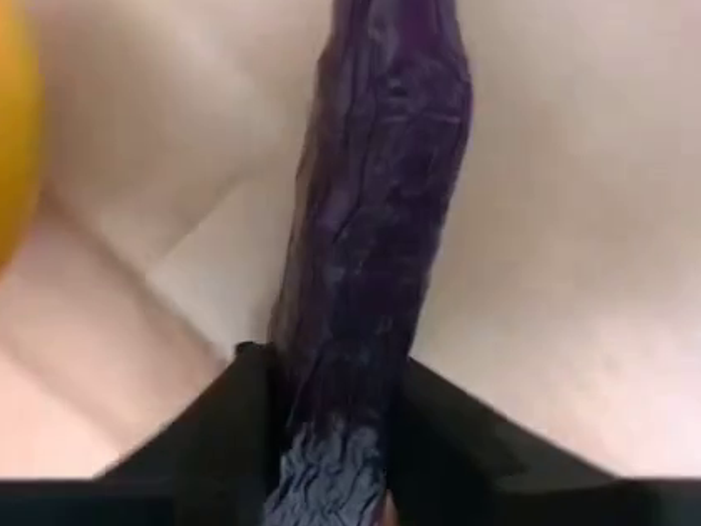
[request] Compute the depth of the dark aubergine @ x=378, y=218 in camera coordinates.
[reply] approx. 7.4 cm
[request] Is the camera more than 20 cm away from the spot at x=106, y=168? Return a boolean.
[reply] false
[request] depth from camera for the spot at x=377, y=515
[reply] approx. 9.0 cm
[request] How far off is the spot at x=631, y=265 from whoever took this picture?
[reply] approx. 10.0 cm
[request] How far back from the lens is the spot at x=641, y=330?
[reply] approx. 10.5 cm
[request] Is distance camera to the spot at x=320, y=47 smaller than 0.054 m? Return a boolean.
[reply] false
